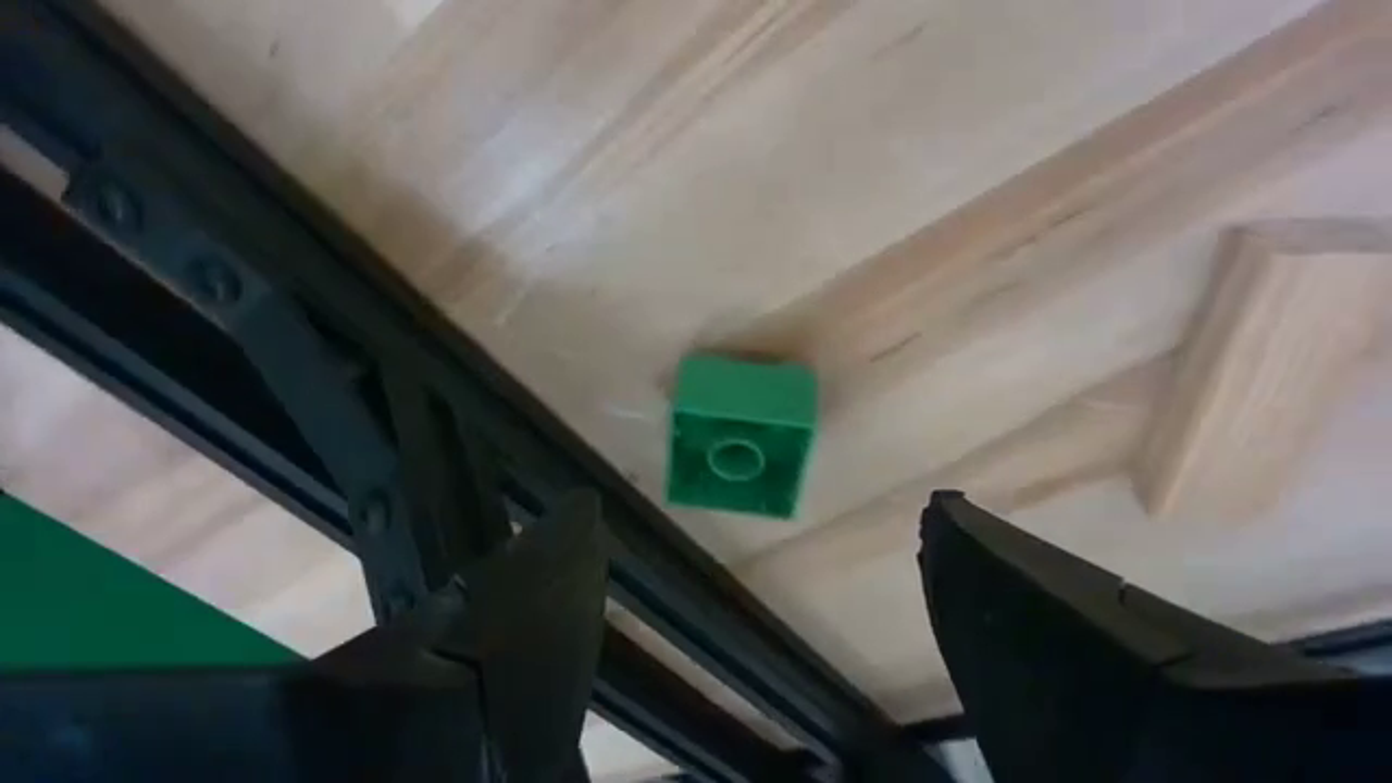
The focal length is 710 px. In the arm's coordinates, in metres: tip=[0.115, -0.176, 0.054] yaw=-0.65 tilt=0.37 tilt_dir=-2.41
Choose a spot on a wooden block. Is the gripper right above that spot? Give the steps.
Wooden block: pixel (1293, 314)
Spot straight below the gripper: (769, 284)
Gap right in the picture: about 0.103 m
Gap up in the picture: about 0.008 m (measured parallel to the ground, though from here the point appears below the landing spot)
Picture right, in the arm's axes = (cos(yaw), sin(yaw)) = (cos(-0.65), sin(-0.65)) = (0.796, -0.605)
Picture up, in the arm's axes = (-sin(yaw), cos(yaw)) = (0.605, 0.796)
Move = gap right * picture right + gap up * picture up = 0.103 * (0.796, -0.605) + 0.008 * (0.605, 0.796) = (0.087, -0.056) m
Target = tip + move = (0.115, -0.176) + (0.087, -0.056) = (0.202, -0.232) m
Distance to move = sqrt(0.087^2 + (-0.056)^2) = 0.103 m
Lined up (within 0.02 m)? 0.103 >= 0.02, so no
